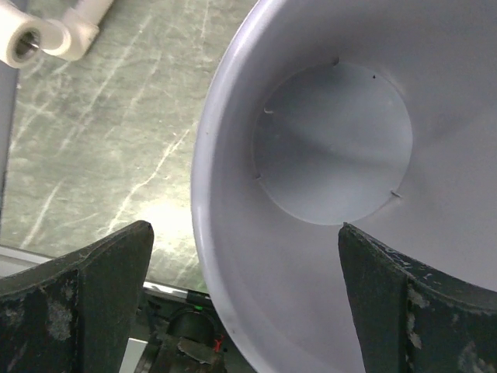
In this image, the large container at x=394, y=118 sits on the gripper's right.
The approach-axis offset between the TCP and the large container is 0.24 m.
